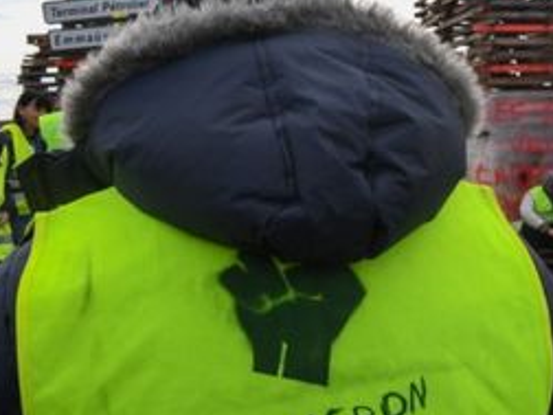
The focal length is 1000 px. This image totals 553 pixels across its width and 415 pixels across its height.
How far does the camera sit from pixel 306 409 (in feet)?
3.93

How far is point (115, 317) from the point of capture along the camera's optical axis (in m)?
1.17

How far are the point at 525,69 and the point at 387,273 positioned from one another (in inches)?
470

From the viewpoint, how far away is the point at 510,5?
1276cm

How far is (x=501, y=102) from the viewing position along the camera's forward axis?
40.9ft

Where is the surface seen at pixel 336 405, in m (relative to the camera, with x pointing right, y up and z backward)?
(0.07, -0.24, -1.21)

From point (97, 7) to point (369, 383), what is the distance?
184 inches

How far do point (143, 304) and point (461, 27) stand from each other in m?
12.6

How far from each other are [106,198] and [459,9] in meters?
12.9

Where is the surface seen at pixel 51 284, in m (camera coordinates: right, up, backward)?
(-0.27, -0.09, -1.20)

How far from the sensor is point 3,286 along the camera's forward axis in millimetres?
1258

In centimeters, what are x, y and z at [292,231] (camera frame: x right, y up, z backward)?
(2, -3, -110)

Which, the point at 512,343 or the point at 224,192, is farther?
the point at 512,343

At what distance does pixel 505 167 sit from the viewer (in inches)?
491

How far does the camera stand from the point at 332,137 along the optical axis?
3.67 ft

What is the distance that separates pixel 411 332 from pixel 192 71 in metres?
0.42

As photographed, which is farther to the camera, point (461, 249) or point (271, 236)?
point (461, 249)

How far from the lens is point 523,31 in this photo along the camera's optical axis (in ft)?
41.8

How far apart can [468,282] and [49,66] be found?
11026 mm

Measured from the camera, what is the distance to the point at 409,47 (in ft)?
4.36
